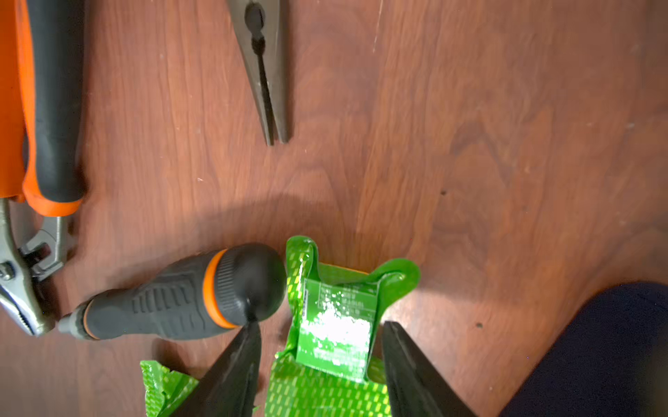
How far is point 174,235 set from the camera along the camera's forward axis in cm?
22.0

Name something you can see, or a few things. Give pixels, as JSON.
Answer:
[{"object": "storage box", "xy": [596, 343]}, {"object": "table", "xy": [470, 144]}, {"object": "green packet", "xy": [336, 307]}]

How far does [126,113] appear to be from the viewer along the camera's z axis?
226mm

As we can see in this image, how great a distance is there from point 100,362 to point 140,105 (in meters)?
0.259

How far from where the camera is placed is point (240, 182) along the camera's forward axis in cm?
20.4

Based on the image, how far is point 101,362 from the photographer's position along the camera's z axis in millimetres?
252

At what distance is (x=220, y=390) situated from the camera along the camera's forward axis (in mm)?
64

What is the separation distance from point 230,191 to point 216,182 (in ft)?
0.050

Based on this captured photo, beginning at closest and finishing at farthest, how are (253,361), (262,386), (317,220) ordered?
(253,361) < (317,220) < (262,386)

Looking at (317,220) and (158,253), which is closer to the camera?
(317,220)

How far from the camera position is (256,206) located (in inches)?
7.90

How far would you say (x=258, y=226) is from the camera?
0.200 metres

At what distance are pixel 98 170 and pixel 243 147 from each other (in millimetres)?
160

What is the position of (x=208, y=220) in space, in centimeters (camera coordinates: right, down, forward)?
(-10.5, 1.3, 21.1)

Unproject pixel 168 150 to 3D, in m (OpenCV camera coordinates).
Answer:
(-0.146, -0.048, 0.219)

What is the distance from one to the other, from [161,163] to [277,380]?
224mm

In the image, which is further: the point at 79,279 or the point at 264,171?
the point at 79,279

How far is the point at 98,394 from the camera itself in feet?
0.834
